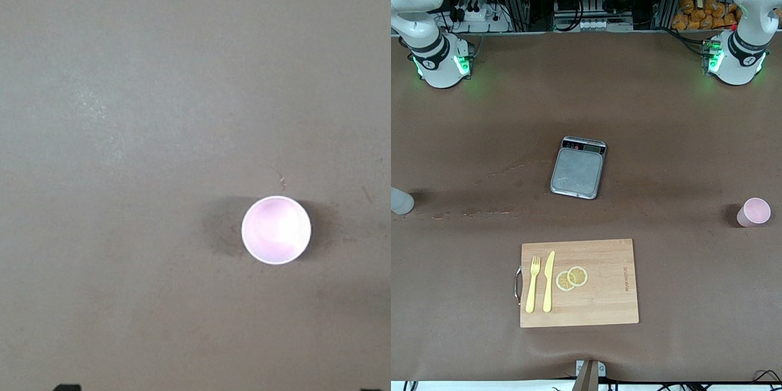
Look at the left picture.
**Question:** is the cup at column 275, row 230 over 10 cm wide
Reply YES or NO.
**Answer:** NO

